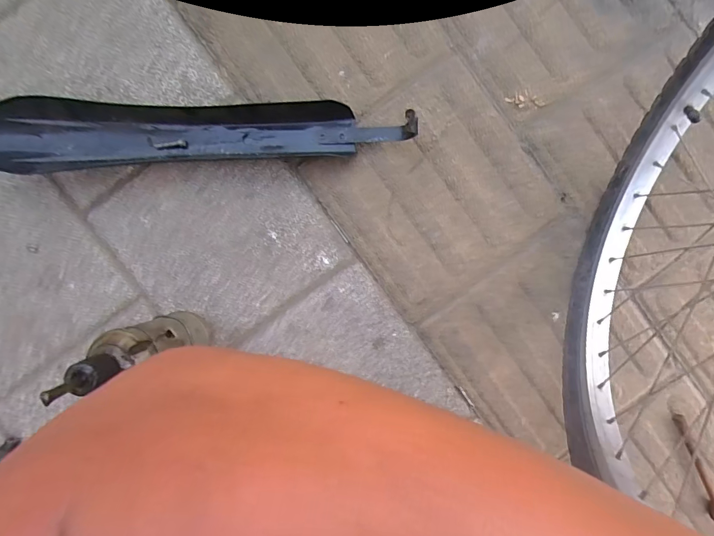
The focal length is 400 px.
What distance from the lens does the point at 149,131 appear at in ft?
1.655

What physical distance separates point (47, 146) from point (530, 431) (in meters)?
0.675

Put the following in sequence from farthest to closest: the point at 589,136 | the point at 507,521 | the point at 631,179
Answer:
the point at 589,136, the point at 631,179, the point at 507,521

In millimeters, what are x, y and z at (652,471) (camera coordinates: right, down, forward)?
(382, 262, 486)

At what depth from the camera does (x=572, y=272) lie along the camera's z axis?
0.486 metres

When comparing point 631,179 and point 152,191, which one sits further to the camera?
point 152,191

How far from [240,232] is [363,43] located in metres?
0.279

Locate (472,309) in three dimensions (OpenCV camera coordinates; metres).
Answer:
(0.148, 0.053, 0.501)

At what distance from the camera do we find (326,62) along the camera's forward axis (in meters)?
0.503

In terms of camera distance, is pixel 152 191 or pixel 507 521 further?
pixel 152 191

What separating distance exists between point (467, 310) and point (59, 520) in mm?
457

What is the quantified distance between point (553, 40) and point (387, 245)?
1.076 feet

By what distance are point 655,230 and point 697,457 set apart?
11.77 inches

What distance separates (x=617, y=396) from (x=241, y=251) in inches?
20.33

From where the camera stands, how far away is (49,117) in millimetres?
486

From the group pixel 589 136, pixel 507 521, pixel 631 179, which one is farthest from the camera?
pixel 589 136

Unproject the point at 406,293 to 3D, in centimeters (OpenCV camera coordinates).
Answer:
(6.4, 3.3, 50.4)

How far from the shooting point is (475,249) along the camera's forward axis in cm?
49.9

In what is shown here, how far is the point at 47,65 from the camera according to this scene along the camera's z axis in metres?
0.528

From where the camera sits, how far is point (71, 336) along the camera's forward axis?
1.757ft

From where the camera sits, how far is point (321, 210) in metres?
0.513

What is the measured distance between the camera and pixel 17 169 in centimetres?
49.2
